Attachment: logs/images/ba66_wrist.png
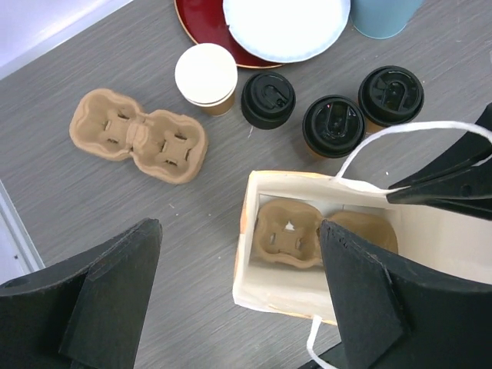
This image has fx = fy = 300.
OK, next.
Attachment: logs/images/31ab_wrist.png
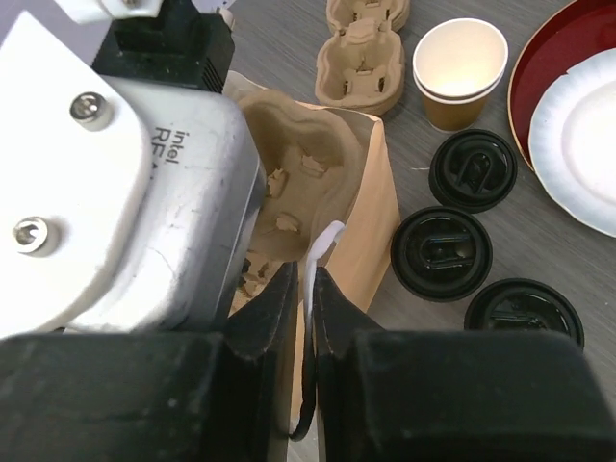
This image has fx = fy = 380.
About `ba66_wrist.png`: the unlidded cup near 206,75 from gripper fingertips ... 0.330 m
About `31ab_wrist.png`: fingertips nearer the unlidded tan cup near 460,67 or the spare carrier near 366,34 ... the unlidded tan cup
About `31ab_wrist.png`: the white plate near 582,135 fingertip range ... 0.401 m
